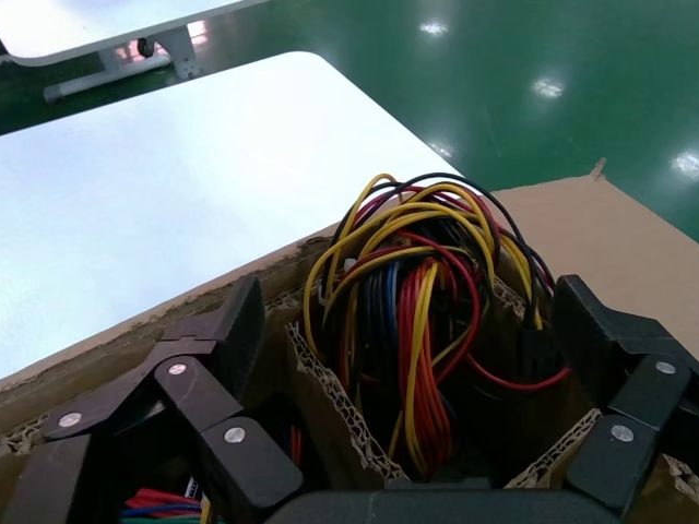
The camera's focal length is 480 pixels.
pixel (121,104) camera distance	734 millimeters
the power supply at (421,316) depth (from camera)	163 millimeters
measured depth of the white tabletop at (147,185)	622 millimeters
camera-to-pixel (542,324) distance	166 millimeters
